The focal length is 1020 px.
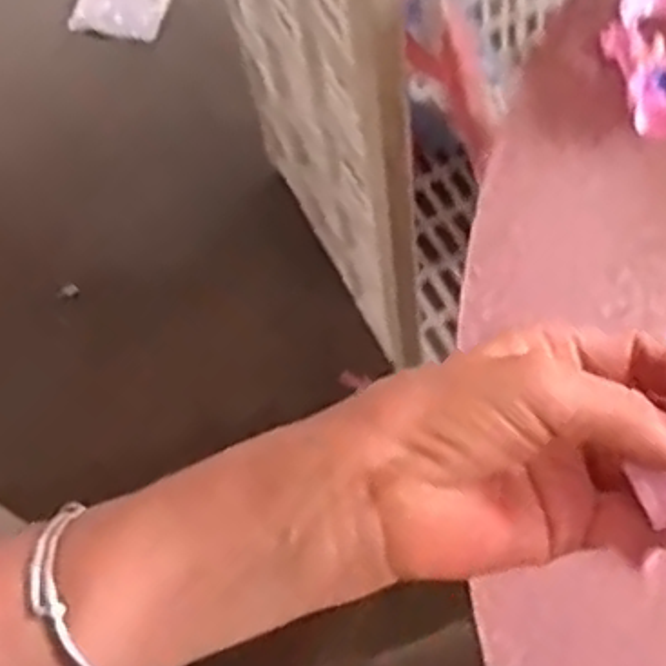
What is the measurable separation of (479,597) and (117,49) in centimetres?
135.0

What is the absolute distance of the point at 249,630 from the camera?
32.6 cm

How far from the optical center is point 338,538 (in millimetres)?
304

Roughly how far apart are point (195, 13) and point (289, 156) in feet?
1.582

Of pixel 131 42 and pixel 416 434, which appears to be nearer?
pixel 416 434

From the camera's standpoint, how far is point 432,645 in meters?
0.615

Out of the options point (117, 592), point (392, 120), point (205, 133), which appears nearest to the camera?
point (117, 592)

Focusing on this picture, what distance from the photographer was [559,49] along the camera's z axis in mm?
530

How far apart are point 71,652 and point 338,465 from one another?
0.109 m

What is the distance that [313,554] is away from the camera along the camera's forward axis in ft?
1.007

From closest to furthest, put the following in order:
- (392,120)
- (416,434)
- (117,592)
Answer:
1. (416,434)
2. (117,592)
3. (392,120)

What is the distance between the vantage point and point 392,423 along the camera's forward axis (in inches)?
11.44

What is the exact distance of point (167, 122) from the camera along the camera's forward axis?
152.2 centimetres

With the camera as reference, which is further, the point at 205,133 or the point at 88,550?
the point at 205,133

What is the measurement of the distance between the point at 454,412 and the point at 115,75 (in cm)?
140.8

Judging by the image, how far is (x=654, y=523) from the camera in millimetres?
313

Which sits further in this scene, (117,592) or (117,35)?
(117,35)

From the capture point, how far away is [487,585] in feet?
1.395

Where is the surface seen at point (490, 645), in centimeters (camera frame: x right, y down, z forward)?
(6.5, 12.9, 41.5)

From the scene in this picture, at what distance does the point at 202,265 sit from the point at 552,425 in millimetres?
1148

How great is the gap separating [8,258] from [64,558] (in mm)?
1222

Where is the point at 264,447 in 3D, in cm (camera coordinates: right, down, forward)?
(-2.1, 3.5, 31.7)

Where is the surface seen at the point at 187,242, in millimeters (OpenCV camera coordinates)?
(-197, -123, 1429)
